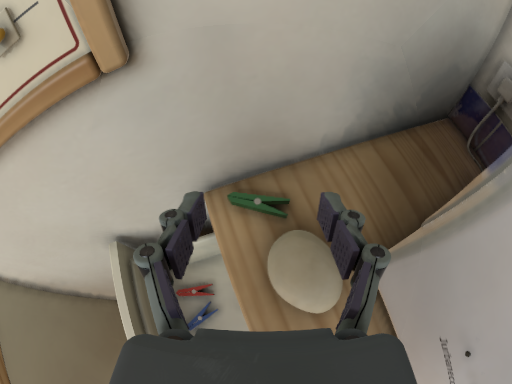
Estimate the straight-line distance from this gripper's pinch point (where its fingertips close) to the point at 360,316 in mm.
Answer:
89

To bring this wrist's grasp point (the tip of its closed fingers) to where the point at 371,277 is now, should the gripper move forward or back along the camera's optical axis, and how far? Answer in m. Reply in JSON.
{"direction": "back", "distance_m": 0.065}

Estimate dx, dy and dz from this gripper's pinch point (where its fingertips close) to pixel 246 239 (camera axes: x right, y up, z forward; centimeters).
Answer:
(-1.5, -3.8, 9.3)

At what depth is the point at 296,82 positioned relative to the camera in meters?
0.170

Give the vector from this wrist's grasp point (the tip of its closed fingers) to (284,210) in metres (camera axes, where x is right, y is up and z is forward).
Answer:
(0.029, -0.007, 0.108)

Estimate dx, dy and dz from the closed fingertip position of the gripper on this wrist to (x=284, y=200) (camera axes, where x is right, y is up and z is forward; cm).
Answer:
(2.8, 0.5, 10.3)

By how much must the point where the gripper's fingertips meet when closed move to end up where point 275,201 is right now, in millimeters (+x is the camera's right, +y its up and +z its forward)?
(18, 4, 104)

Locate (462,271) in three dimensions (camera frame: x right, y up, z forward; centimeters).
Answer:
(13.4, -5.2, 8.6)

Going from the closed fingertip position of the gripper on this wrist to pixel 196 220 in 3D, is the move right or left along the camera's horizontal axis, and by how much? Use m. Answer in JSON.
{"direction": "left", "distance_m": 0.041}

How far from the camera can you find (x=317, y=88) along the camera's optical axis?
0.184 metres

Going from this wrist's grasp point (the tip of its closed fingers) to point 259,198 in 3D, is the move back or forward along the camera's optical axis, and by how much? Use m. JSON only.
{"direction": "forward", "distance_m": 0.104}

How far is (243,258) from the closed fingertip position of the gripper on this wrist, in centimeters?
10.2

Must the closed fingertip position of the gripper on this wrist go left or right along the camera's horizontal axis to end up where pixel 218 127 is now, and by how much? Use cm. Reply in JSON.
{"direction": "left", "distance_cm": 3.8}

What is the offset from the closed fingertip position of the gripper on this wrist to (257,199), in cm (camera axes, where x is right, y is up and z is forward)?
(-0.2, 0.6, 10.4)

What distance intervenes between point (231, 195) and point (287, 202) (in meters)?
0.065

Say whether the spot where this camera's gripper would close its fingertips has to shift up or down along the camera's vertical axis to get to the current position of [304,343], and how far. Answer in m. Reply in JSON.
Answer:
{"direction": "down", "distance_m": 0.024}

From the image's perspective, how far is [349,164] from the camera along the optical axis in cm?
27.6

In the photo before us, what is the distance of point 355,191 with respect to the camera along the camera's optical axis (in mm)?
257
